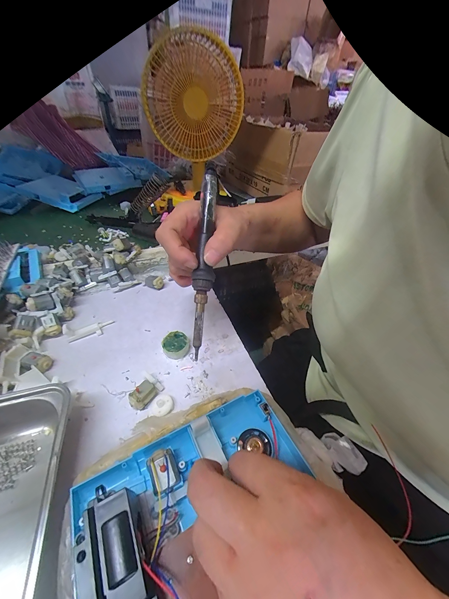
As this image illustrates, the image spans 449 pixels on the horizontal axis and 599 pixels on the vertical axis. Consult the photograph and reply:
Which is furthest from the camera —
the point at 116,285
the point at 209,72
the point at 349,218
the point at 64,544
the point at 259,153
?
the point at 259,153

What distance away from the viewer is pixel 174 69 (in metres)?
0.47

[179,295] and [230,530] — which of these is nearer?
[230,530]

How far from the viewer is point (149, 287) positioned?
1.295 feet

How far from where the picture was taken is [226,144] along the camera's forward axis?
1.912 ft

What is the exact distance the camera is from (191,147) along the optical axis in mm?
557

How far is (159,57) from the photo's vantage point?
0.44 metres

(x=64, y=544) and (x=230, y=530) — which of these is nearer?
(x=230, y=530)

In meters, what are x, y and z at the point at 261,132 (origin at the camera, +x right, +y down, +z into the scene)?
(0.094, -0.425, 0.598)

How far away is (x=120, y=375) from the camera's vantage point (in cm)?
27.9

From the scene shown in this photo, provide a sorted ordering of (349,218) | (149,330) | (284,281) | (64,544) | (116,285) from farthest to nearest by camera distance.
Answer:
(284,281) > (116,285) > (149,330) > (349,218) > (64,544)

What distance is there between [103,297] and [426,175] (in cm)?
40.3

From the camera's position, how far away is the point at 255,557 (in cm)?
10.6

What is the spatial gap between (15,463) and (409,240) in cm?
37.4

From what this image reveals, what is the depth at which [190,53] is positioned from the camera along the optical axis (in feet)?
1.59

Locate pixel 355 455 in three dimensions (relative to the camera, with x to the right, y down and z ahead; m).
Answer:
(0.106, 0.126, 0.191)

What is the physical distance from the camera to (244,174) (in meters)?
0.71

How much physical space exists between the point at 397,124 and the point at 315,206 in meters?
0.14

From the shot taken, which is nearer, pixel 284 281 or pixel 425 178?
pixel 425 178

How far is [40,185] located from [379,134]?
0.74 meters

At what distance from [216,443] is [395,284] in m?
0.19

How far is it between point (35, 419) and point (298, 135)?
2.241 feet

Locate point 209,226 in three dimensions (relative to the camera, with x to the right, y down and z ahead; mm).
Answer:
(-14, -70, 229)
